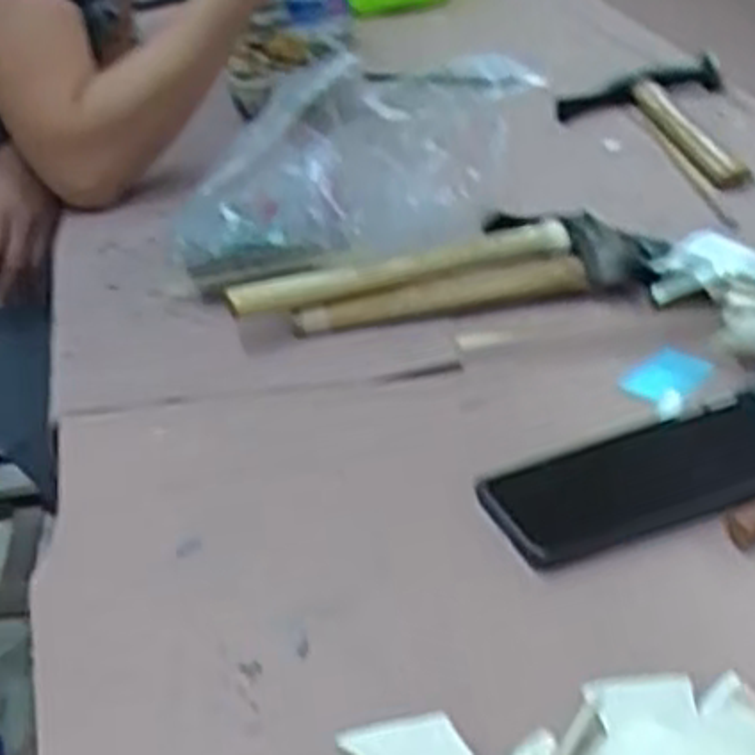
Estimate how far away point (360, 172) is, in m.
0.78
